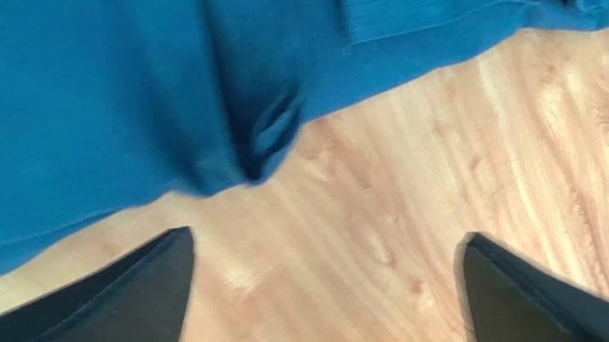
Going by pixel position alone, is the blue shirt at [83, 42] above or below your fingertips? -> The blue shirt at [83, 42] appears above the fingertips in the shot.
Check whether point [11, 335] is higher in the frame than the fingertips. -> No.
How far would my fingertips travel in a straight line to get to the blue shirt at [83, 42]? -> That's about 13.2cm.
